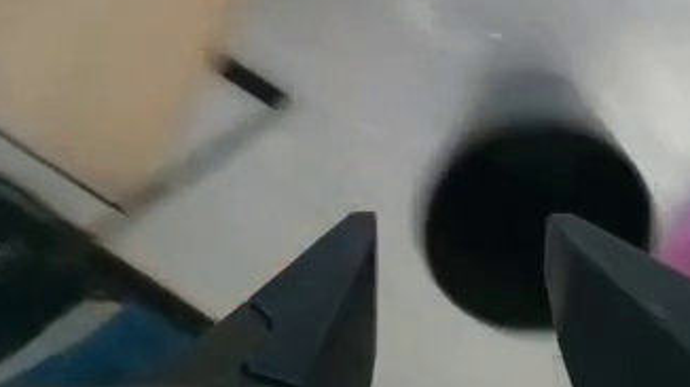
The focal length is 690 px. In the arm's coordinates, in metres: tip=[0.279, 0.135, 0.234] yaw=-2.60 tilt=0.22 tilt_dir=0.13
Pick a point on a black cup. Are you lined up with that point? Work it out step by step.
Black cup: pixel (536, 166)
Going straight down, the gripper lands at: (536, 40)
Error right in the image ~ 0.006 m
Error up in the image ~ -0.023 m
Image right, in the arm's axes = (cos(yaw), sin(yaw)) = (cos(-2.60), sin(-2.60)) = (-0.857, -0.516)
Image up, in the arm's axes = (-sin(yaw), cos(yaw)) = (0.516, -0.857)
Move = error right * image right + error up * image up = 0.006 * (-0.857, -0.516) + (-0.023) * (0.516, -0.857) = (-0.017, 0.017) m
Goal = tip + move = (0.279, 0.135) + (-0.017, 0.017) = (0.262, 0.152) m
Length of the move = sqrt((-0.017)**2 + 0.017**2) = 0.024 m
Lined up (within 0.02 m)? 0.024 >= 0.02, so no
